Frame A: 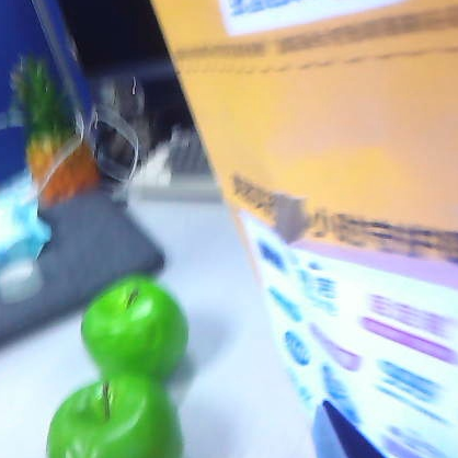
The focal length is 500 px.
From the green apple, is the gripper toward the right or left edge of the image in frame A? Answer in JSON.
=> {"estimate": "right"}
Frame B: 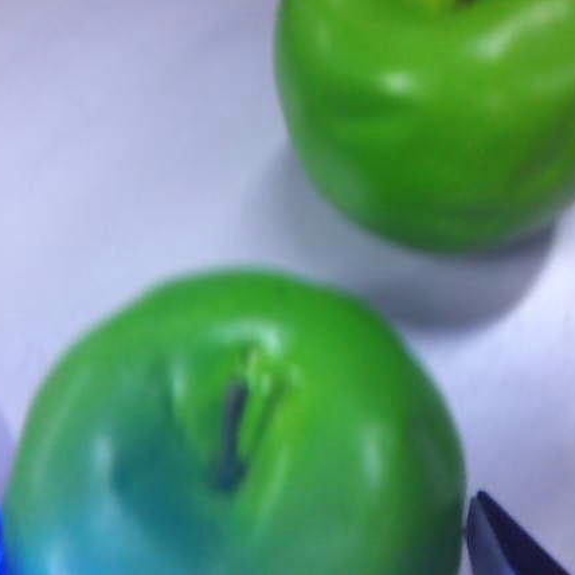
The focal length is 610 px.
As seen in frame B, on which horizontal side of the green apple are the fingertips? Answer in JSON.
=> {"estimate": "left"}
